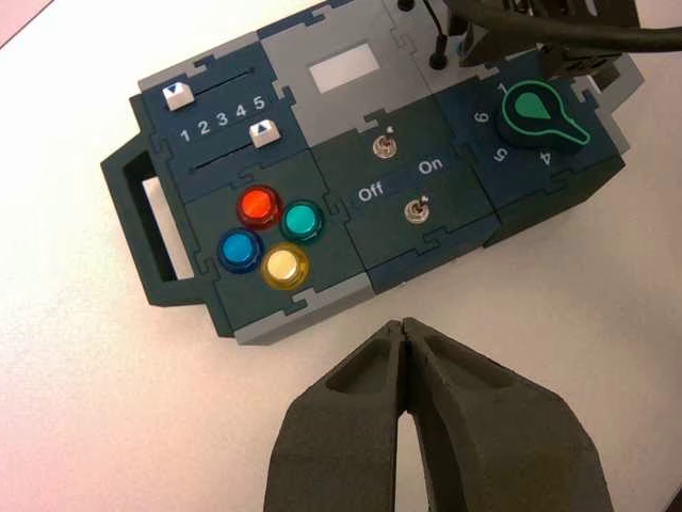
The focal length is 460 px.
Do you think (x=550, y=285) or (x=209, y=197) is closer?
(x=209, y=197)

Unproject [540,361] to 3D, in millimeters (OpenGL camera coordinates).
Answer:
(169, -89, -378)

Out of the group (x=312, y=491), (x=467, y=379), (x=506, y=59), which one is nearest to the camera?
(x=312, y=491)

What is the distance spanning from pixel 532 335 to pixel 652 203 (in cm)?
16.4

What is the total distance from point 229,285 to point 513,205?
206mm

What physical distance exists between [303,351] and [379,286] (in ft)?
0.375

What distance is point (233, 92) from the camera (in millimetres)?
356

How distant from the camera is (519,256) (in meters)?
0.396

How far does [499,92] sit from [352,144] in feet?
0.380

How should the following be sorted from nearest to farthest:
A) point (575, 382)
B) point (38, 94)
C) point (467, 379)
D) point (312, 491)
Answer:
point (312, 491)
point (467, 379)
point (575, 382)
point (38, 94)

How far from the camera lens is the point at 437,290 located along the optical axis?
0.398 metres

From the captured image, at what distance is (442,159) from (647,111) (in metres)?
0.235

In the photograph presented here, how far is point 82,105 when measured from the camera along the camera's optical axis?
467mm

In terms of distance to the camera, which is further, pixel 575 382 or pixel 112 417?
pixel 112 417

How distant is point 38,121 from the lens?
1.535 ft

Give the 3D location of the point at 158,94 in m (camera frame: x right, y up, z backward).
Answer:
(-0.139, 0.123, -0.362)

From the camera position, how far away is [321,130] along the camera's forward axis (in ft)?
1.126

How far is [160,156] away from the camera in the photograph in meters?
0.351

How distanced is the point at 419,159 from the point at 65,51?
38.9 cm

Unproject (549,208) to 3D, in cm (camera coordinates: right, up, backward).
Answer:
(15.8, 3.6, -34.0)

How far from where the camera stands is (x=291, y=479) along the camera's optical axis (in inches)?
2.73

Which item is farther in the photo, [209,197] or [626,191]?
[626,191]

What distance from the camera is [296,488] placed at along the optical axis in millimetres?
69
